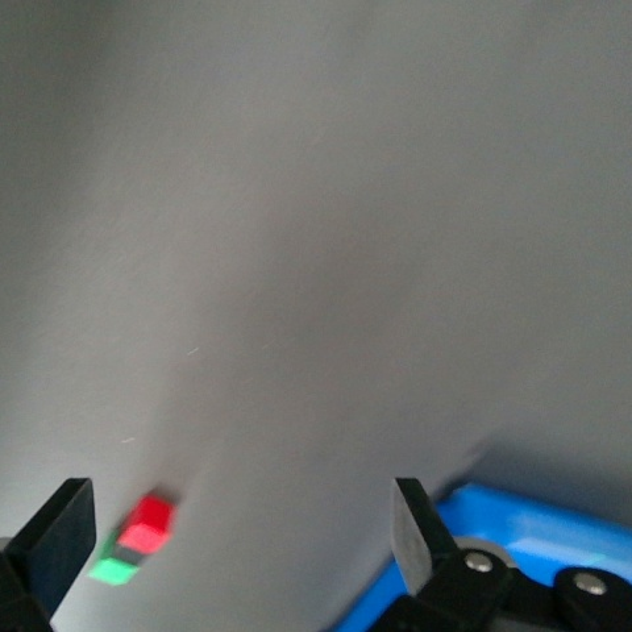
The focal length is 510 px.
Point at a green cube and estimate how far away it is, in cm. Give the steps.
Pixel: (109, 572)
Edge pixels: (95, 565), (130, 578)
Apparent size = √((130 - 95)² + (578 - 565)²) = 37 px
Actual size ≈ 3.9 cm
Distance from the camera = focal length × actual size / apparent size = 510 × 3.9 / 37 = 53.8 cm
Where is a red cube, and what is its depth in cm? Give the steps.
Pixel: (145, 532)
Edge pixels: (138, 552), (158, 498)
Apparent size = √((158 - 138)² + (552 - 498)²) = 58 px
Actual size ≈ 5.6 cm
Distance from the camera = focal length × actual size / apparent size = 510 × 5.6 / 58 = 49.2 cm
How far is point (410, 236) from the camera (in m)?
0.373
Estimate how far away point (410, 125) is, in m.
0.332
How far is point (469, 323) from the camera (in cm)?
41.3
